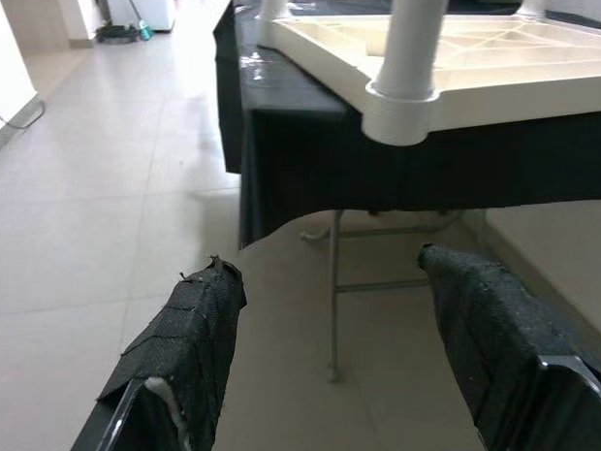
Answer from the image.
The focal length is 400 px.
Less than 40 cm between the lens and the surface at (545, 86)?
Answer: Yes
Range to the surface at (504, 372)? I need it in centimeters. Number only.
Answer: 6.5
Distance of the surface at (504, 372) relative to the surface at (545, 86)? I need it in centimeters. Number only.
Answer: 34.0
